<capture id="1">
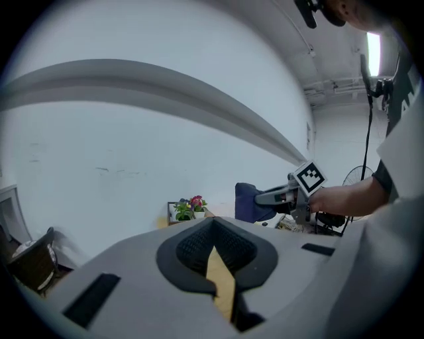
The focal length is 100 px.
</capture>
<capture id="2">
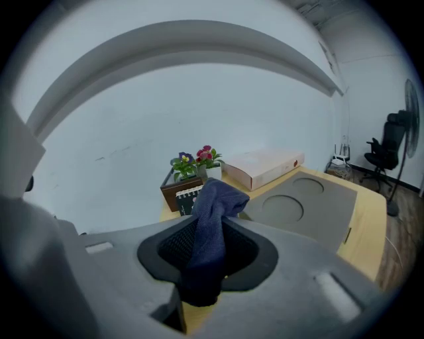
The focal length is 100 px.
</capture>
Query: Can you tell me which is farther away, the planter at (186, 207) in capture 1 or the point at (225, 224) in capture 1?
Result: planter at (186, 207) in capture 1
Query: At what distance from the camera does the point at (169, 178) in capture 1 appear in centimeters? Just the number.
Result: 53.8
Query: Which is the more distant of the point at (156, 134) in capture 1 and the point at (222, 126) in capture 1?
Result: point at (222, 126) in capture 1
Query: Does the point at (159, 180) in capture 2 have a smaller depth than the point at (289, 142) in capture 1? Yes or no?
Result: Yes.
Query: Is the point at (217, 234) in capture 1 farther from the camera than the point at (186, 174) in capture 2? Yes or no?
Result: No.
